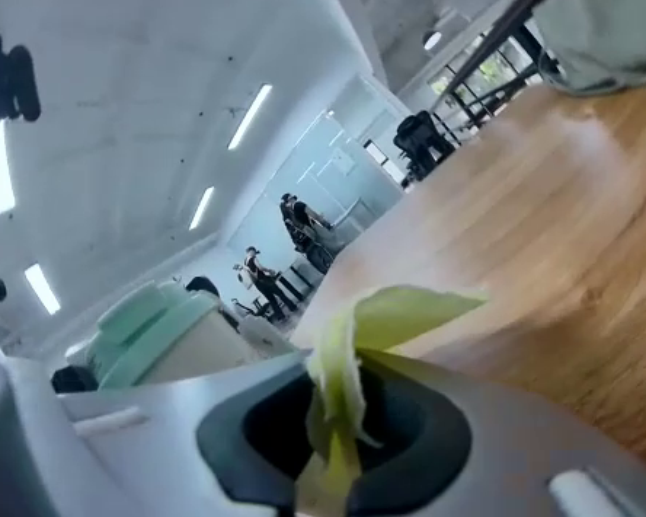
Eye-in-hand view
Work out how much farther the surface at (380, 114) lies from the camera than the surface at (153, 195) does. 3.6 ft.
Which is further into the scene, the surface at (271, 281) or the surface at (166, 136)? The surface at (271, 281).
How far into the scene is the surface at (332, 112), counting from the camera? 12.0 ft.
I'm trying to figure out if the surface at (211, 166) or the surface at (371, 181) is closer to the camera. Which? The surface at (371, 181).
Find the real distance, not the image one, between the surface at (380, 114) and the surface at (153, 195). 18.3 ft.
